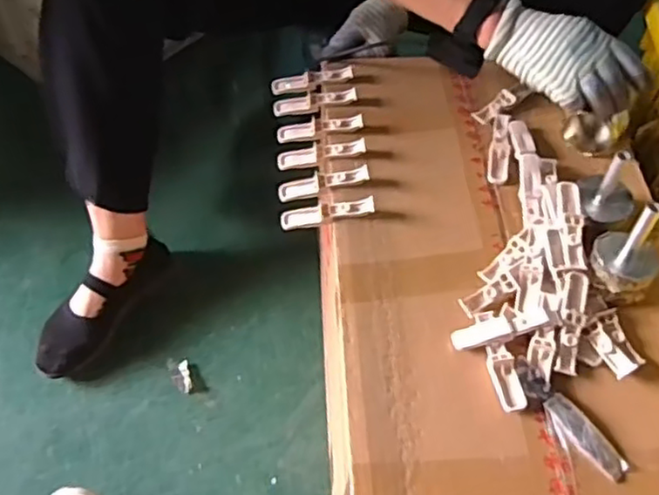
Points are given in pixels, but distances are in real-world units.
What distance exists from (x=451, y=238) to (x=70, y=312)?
1.801 ft

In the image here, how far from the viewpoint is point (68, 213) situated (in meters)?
1.111

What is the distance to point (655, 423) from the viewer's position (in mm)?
592

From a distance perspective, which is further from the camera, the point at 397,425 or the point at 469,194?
the point at 469,194

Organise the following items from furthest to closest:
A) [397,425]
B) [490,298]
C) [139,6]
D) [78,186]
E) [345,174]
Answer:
[78,186], [139,6], [345,174], [490,298], [397,425]

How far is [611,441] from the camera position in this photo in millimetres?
579

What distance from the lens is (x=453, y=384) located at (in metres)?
0.605

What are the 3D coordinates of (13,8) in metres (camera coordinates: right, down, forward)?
(-0.547, -0.414, 1.162)

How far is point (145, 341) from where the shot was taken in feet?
3.209

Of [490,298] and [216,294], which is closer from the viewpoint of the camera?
[490,298]

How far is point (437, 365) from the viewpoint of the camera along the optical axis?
2.012ft

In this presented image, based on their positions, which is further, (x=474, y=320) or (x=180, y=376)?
(x=180, y=376)

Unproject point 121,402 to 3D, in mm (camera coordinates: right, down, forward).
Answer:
(-283, 211, 916)

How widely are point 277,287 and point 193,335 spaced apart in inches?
6.14

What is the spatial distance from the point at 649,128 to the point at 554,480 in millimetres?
514

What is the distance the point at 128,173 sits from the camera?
2.961 ft

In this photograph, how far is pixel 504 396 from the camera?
59.3 centimetres

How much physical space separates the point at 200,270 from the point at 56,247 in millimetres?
233

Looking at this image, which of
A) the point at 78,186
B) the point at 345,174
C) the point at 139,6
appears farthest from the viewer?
the point at 78,186

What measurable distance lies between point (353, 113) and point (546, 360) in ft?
1.142

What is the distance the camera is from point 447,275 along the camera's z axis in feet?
2.190

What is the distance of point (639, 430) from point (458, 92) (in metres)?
0.431

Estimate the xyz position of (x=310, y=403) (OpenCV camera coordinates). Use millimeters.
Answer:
(-26, 212, 914)
